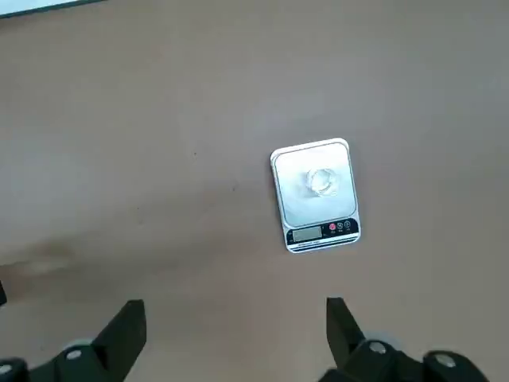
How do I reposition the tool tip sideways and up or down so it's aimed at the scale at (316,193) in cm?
11.8 cm to the right / 0.4 cm up
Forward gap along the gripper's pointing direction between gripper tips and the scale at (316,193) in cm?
approximately 41.6 cm
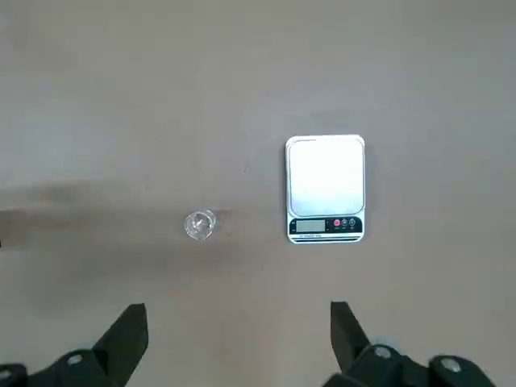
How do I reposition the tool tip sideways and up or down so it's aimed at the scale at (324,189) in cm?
12.7 cm to the right / 1.5 cm up
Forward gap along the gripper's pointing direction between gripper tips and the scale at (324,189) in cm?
approximately 42.3 cm
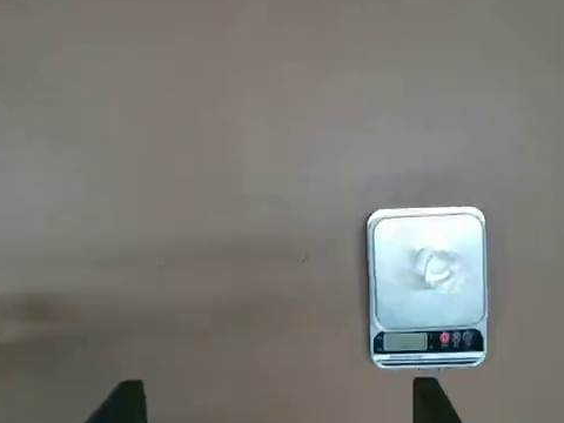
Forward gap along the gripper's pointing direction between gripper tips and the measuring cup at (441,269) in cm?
approximately 39.7 cm
